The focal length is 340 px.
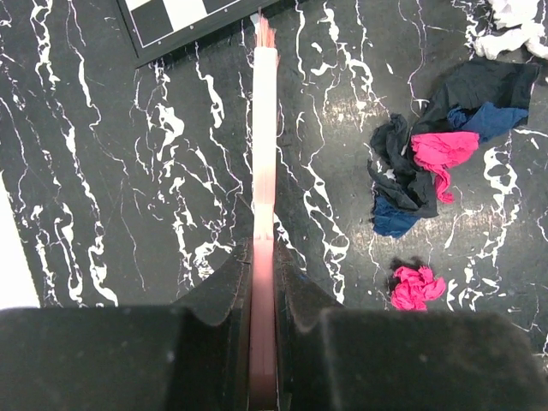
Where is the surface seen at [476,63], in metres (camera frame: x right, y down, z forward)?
(0.178, -0.123, 0.282)

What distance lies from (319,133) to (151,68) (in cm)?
18.7

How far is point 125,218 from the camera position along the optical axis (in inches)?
15.00

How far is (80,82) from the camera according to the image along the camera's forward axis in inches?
14.34

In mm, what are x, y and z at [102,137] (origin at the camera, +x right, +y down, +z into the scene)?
(-184, -79, 370)

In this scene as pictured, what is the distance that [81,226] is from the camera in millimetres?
395

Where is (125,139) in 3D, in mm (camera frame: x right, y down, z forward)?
(-155, -76, 365)

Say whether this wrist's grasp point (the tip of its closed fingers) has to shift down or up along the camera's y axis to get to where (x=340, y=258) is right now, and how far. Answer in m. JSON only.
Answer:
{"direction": "down", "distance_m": 0.032}

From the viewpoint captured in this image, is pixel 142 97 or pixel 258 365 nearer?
pixel 258 365

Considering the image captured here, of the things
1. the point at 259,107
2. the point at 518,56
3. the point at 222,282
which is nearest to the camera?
the point at 222,282

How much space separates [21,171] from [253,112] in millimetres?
394

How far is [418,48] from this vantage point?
0.294m

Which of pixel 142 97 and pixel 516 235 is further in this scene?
pixel 142 97

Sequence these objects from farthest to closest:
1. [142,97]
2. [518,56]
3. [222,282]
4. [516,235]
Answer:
1. [142,97]
2. [516,235]
3. [518,56]
4. [222,282]

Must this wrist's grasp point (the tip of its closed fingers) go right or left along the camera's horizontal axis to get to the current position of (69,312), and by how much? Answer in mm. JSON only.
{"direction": "left", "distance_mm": 18}

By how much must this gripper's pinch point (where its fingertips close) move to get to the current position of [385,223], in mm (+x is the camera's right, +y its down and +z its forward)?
(110, -5, 158)

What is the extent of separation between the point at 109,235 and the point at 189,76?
0.665ft

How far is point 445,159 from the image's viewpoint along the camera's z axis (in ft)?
0.889

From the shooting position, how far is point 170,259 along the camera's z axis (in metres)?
0.378

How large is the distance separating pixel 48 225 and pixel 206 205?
208mm

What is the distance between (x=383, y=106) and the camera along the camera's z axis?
0.308m

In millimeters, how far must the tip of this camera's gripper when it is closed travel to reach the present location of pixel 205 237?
226

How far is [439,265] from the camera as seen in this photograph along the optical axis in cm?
32.1

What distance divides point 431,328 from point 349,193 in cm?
30.2

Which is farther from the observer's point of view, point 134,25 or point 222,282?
point 134,25

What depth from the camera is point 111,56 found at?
1.156ft

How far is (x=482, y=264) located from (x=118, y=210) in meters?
0.382
